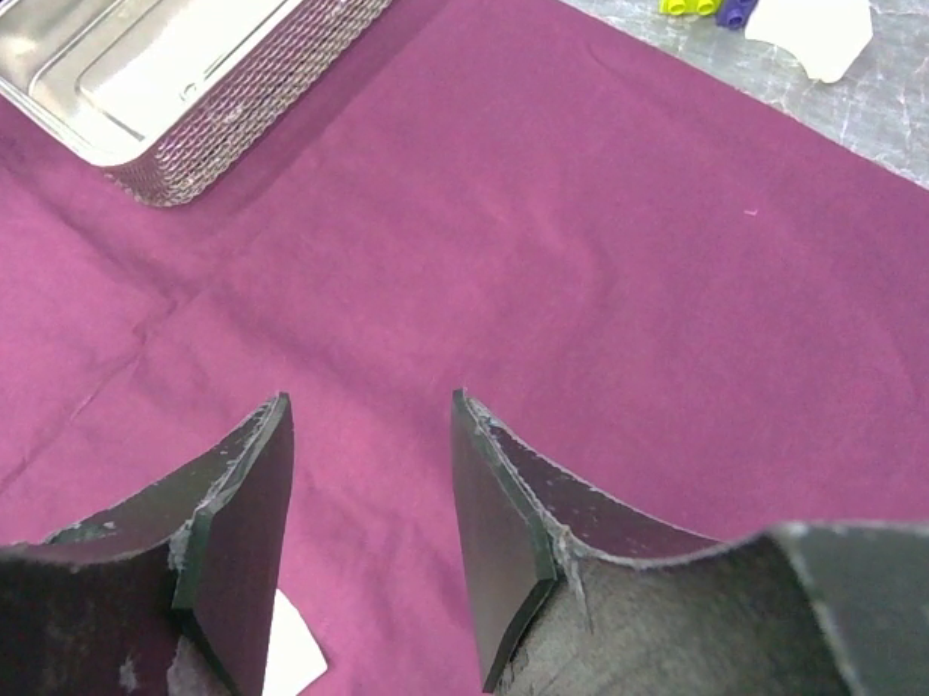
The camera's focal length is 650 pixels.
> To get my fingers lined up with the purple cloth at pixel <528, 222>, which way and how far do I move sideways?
Right by 0.08 meters.
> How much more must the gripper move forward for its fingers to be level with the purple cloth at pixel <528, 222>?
Around 0.19 meters.
